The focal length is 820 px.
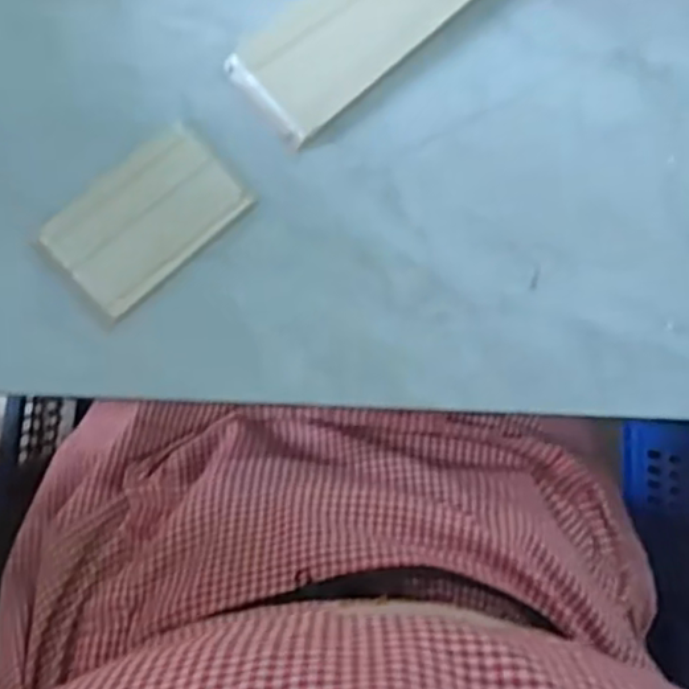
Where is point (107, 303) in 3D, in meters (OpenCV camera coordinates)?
(-0.113, -0.021, 0.394)

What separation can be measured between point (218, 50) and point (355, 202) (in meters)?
0.10

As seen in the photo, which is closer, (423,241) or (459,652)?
(459,652)

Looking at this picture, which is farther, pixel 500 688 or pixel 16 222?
pixel 16 222

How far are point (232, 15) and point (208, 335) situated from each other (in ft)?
0.53

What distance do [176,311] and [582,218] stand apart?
0.697 feet

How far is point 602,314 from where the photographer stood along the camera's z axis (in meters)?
0.42

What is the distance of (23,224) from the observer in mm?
391

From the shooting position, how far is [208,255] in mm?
401

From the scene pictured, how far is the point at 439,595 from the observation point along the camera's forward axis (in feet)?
1.22

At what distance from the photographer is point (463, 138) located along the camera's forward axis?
0.41m

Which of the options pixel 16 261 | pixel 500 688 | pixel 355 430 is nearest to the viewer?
pixel 500 688

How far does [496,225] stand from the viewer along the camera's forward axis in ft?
1.37

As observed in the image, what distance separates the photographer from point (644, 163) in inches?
16.68

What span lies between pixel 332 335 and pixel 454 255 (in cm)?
7.4

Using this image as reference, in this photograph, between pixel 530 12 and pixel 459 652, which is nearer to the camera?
pixel 459 652

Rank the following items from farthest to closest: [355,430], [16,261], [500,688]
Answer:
[355,430] > [16,261] > [500,688]

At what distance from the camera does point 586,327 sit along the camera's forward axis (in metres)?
0.42

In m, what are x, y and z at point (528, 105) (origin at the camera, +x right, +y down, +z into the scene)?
(0.096, -0.125, 0.417)

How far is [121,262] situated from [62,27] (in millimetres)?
123

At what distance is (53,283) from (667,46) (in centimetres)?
33.7

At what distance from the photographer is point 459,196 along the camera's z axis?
417 millimetres

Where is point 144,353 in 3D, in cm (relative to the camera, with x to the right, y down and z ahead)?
(-9.7, 0.3, 40.0)
